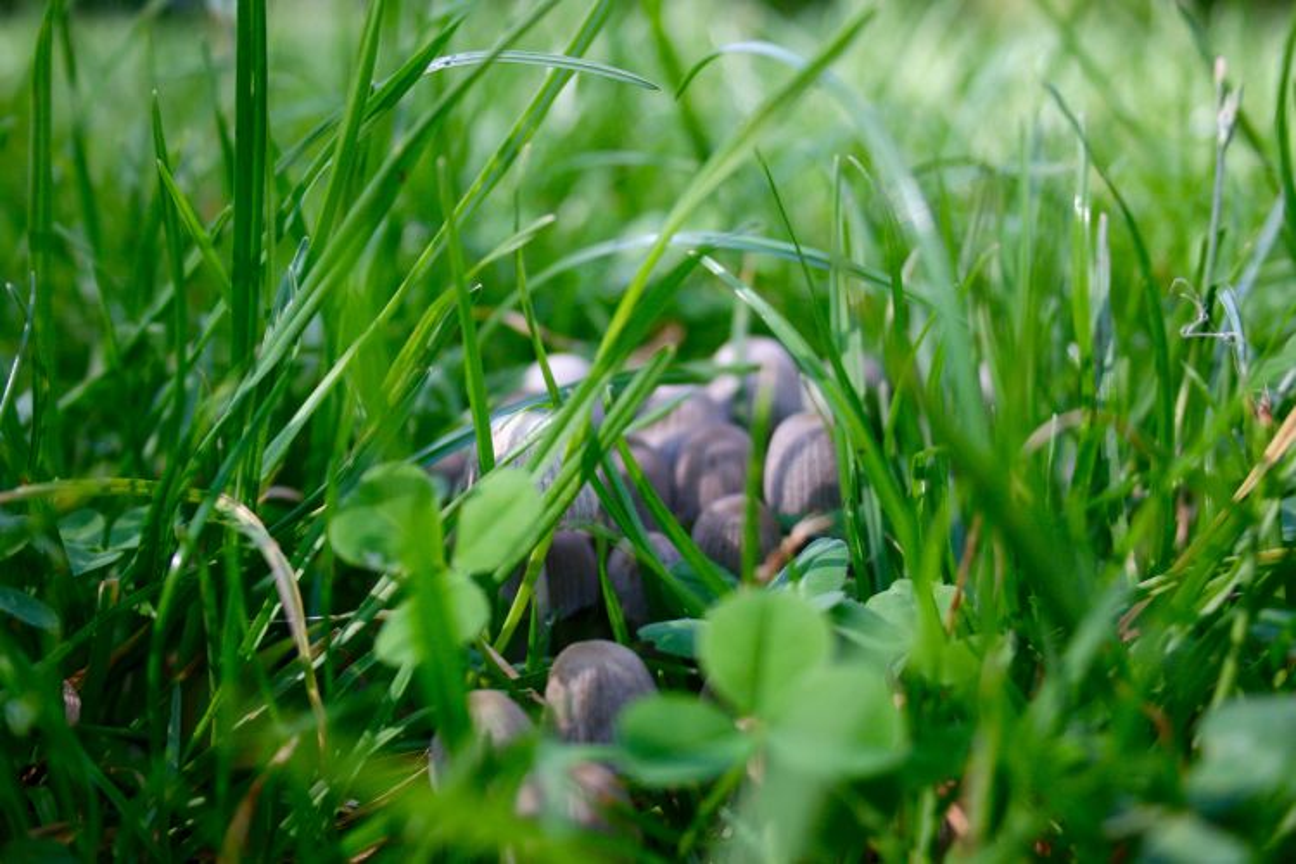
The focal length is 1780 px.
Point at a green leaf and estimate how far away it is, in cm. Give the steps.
Location: (838, 723)
Edge pixels: (769, 726), (902, 721)
Apparent size = √((902 − 769)² + (726 − 721)²) = 133 px
Real size ≈ 1.9 cm
Distance from the camera = focal length × real size ÷ apparent size = 1780 × 1.9 ÷ 133 = 25.4 cm
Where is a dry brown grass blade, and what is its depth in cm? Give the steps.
Location: (284, 597)
Edge pixels: (232, 498), (324, 747)
Apparent size = √((324 − 232)² + (747 − 498)²) = 265 px
Real size ≈ 4.6 cm
Distance from the camera = focal length × real size ÷ apparent size = 1780 × 4.6 ÷ 265 = 30.9 cm
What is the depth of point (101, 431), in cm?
45.9
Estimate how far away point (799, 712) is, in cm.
26.3
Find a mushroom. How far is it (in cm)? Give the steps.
Location: (578, 797)
Edge pixels: (517, 795), (629, 797)
Apparent size = √((629 − 517)² + (797 − 795)²) = 112 px
Real size ≈ 1.8 cm
Distance from the camera = focal length × real size ÷ apparent size = 1780 × 1.8 ÷ 112 = 28.6 cm
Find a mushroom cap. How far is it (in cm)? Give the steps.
Location: (595, 688)
Edge pixels: (559, 733), (628, 648)
Apparent size = √((628 − 559)² + (733 − 648)²) = 109 px
Real size ≈ 1.9 cm
Distance from the camera = focal length × real size ÷ apparent size = 1780 × 1.9 ÷ 109 = 31.0 cm
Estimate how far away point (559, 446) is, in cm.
33.8
